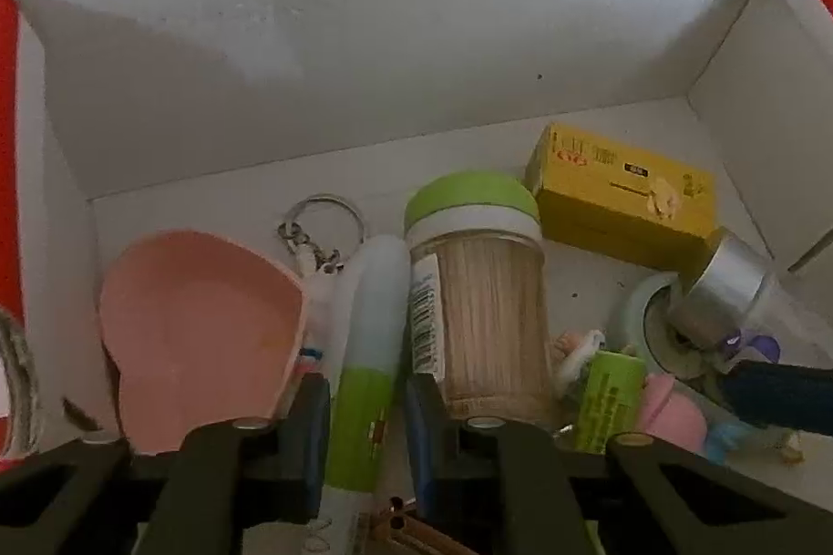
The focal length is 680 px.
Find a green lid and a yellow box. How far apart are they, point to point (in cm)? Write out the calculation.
Green lid: at (457, 190), depth ≈ 21.0 cm
Yellow box: at (610, 198), depth ≈ 23.2 cm
Difference across the image ≈ 5.8 cm
Depth difference = 23.2 − 21.0 = 2.2 cm
Distance = √(difference across the image² + depth difference²) = √(5.8² + 2.2²) = 6.2 cm
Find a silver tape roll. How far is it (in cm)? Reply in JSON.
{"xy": [640, 325], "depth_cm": 22.5}
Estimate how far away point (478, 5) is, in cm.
22.0
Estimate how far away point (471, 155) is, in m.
0.271
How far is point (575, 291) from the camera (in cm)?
24.7
